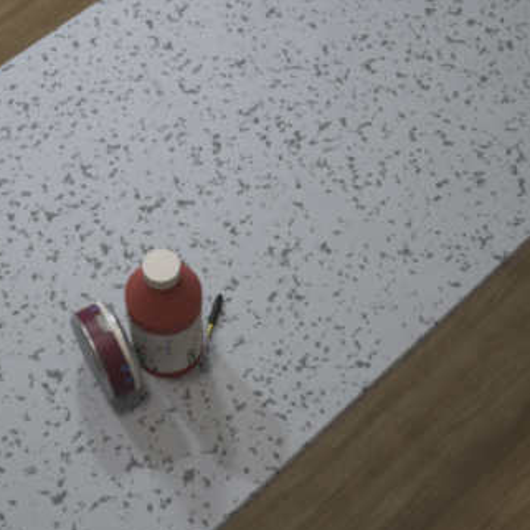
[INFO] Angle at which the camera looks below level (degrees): 60°
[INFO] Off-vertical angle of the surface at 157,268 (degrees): 90°
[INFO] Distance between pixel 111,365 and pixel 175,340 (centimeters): 5.9 centimetres
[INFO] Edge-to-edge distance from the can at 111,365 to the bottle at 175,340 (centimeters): 0.7 centimetres
